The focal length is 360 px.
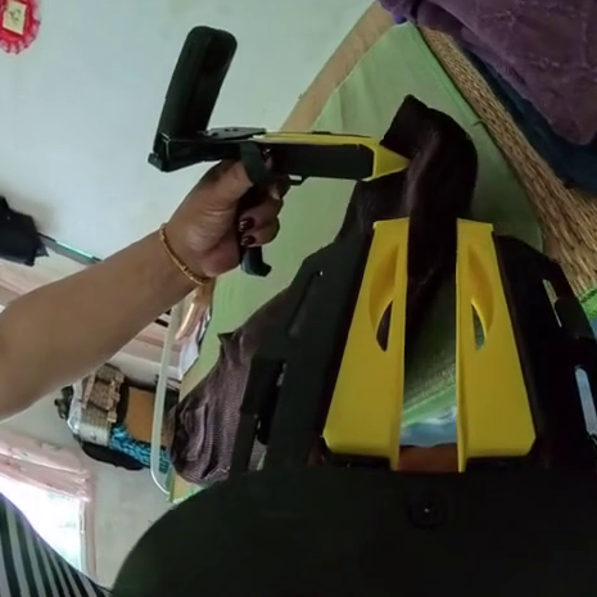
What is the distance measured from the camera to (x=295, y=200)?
1022mm

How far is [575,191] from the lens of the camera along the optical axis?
1.071 feet

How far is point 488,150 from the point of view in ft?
1.54

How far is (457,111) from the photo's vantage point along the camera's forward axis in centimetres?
55.5

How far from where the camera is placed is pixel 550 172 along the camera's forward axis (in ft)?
1.20

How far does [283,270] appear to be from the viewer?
1000 mm
